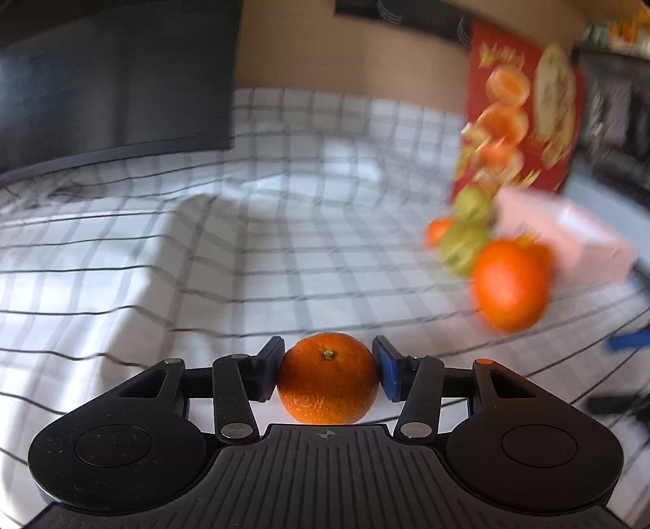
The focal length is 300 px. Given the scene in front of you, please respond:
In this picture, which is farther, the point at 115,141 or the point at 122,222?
the point at 115,141

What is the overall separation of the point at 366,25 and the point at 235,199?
0.354 m

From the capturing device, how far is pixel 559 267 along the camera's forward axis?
0.307m

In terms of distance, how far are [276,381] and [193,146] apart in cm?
28.7

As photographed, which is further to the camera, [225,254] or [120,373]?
[225,254]

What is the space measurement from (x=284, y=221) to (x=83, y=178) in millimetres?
317

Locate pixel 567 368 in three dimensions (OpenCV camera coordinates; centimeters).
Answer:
(20.5, 8.4, 18.6)

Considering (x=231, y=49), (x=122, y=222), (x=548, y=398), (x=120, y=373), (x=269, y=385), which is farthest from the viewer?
(x=231, y=49)

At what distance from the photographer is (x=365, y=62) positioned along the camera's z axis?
0.408 m

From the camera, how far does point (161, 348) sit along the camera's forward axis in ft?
0.552

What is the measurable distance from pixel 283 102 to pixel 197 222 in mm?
264

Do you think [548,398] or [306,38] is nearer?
[548,398]

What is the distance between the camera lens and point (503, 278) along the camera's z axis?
0.200 m

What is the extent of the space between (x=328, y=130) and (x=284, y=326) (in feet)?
1.153

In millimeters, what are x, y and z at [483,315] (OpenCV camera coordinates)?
(126, 37, 218)

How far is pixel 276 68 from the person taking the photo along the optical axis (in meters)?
0.391

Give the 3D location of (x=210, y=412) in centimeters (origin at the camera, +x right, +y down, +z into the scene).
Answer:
(-6.2, 7.6, 14.2)

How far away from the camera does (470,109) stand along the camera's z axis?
41.6 centimetres

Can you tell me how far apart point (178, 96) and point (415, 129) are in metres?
0.387

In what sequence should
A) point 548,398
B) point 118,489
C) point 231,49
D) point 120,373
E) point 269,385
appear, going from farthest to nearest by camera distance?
point 231,49 > point 120,373 > point 269,385 > point 548,398 > point 118,489

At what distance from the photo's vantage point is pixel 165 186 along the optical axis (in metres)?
0.379

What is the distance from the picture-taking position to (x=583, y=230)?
418 millimetres

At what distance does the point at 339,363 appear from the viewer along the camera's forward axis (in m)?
0.119
